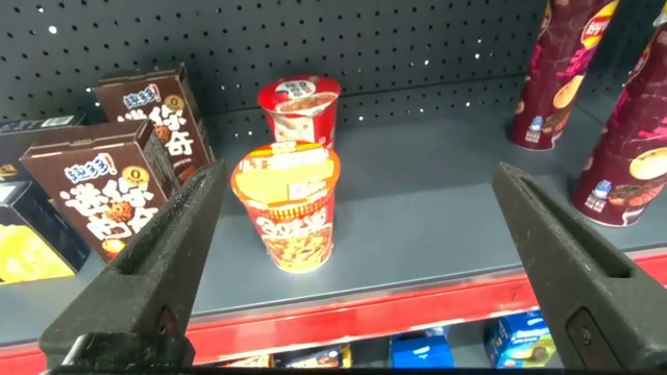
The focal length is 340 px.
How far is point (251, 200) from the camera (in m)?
0.266
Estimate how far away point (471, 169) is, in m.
0.440
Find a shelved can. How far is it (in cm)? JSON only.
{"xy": [286, 175], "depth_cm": 28.6}
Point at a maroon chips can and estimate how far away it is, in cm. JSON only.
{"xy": [623, 175], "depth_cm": 32.7}
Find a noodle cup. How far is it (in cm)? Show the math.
Position in the image: (297, 99)
Endpoints: (259, 104), (336, 114)
Size in the image = √((336 − 259)² + (114 − 104)²) = 78 px
Actual size ≈ 8.9 cm
Depth = focal length × actual size / size in the image = 340 × 8.9 / 78 = 38.8 cm
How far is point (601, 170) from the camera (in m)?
0.337
